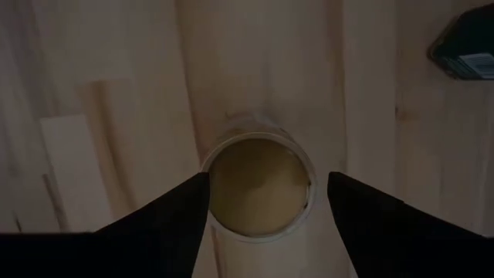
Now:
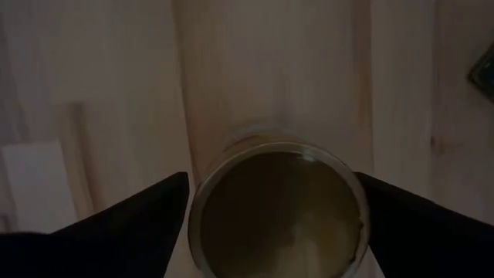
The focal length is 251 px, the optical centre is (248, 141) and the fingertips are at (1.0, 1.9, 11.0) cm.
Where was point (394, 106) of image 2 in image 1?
[363, 81]
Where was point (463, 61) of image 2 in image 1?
[423, 39]
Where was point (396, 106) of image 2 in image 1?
[365, 81]
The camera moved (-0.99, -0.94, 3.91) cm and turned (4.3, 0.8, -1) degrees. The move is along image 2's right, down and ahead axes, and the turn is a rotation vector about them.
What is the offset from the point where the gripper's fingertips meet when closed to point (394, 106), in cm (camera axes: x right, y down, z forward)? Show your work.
Same point in image 1: (363, 81)
Lens distortion: small
Without the rotation = (363, 81) rotated by (-4.3, -0.8, 1) degrees = (358, 103)
Parallax in x = 358 - 394 = -36 px
Pixels from centre = 358 - 248 = 110 px
Depth = (focal length * move right - pixels from centre * move ahead) / parallax = (251 * (-0.99) - 110 * 3.91) / (-36) = (-248.49 - 430.1) / (-36) = -678.59 / (-36) = 18.8 cm
Right of the camera = (x - centre x) * depth / focal length = (394 - 248) * 18.8 / 251 = 10.9 cm
Down from the camera = (y - centre y) * depth / focal length = (106 - 141) * 18.8 / 251 = -2.6 cm
Offset = (right, down, depth) - fingertips = (10.9, -2.6, 18.8) - (1.0, 1.9, 11.0) = (9.9, -4.5, 7.8) cm
Between the fingers? no
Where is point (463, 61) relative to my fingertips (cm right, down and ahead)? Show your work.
Same point in image 1: (423, 39)
Lens distortion: small
Without the rotation = (423, 39) rotated by (-4.3, -0.8, 1) degrees = (415, 64)
Parallax in x = 415 - 463 = -48 px
Pixels from centre = 415 - 248 = 167 px
Depth = (focal length * move right - pixels from centre * move ahead) / parallax = (251 * (-0.99) - 167 * 3.91) / (-48) = (-248.49 - 652.97) / (-48) = -901.46 / (-48) = 18.8 cm
Right of the camera: about 16.4 cm
Down from the camera: about -6.1 cm
Offset = (right, down, depth) - fingertips = (16.4, -6.1, 18.8) - (1.0, 1.9, 11.0) = (15.4, -8.0, 7.8) cm
Between the fingers? no
